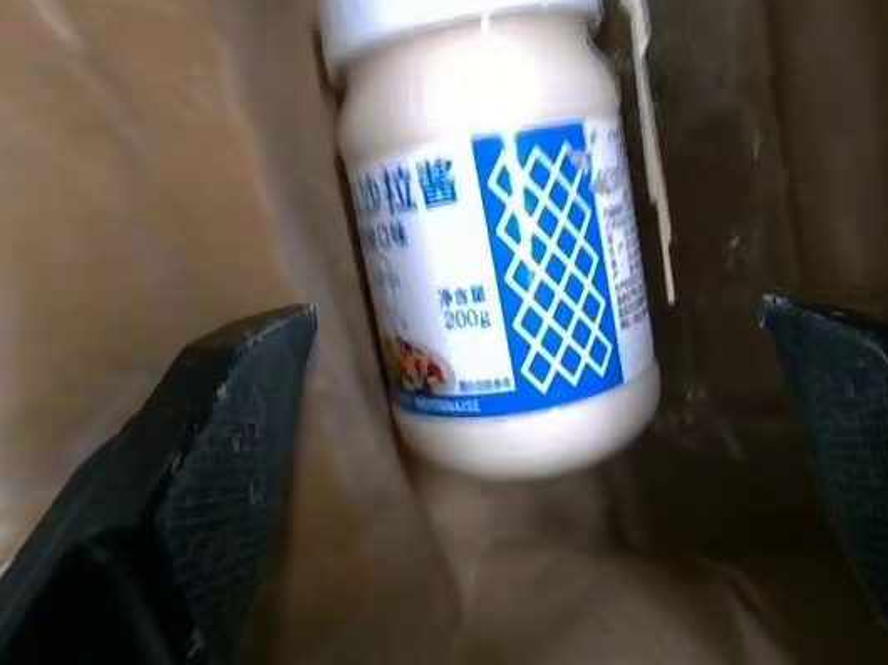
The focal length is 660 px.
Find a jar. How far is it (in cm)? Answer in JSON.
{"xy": [483, 146], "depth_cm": 10.5}
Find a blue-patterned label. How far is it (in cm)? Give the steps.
Location: (501, 237)
Opposite edges: (482, 135), (526, 410)
Apparent span = sqrt((526 - 482)**2 + (410 - 135)**2) = 278 px
Real span ~ 4.5 cm
Depth = focal length * real span / apparent span = 660 * 4.5 / 278 = 10.7 cm
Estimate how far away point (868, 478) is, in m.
0.077
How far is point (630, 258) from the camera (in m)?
0.120
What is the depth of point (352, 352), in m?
0.119
